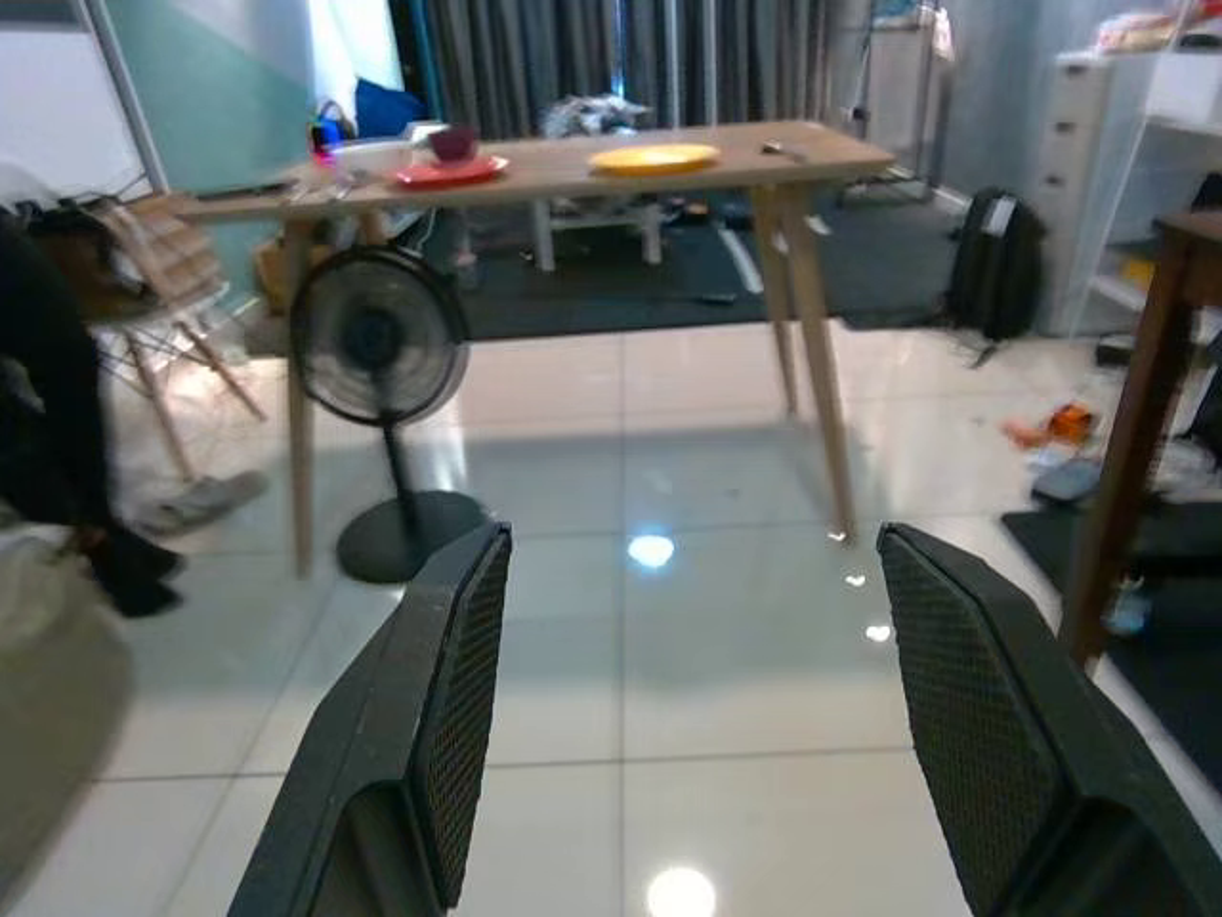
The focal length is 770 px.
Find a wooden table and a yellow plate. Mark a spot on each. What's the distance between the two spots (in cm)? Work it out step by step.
Wooden table: at (802, 161), depth ~ 105.6 cm
Yellow plate: at (653, 157), depth ~ 108.6 cm
Gap in the image plane ~ 20.3 cm
Depth gap = 108.6 - 105.6 = 3.0 cm
Straight-line distance = sqrt(gap in the image plane**2 + depth gap**2) = sqrt(20.3**2 + 3.0**2) = 20.5 cm
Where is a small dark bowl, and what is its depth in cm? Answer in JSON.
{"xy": [455, 140], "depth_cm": 122.5}
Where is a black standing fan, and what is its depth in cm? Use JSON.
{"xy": [386, 373], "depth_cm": 127.8}
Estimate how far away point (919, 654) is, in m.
0.097
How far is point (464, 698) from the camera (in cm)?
8.2
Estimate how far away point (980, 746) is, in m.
0.079
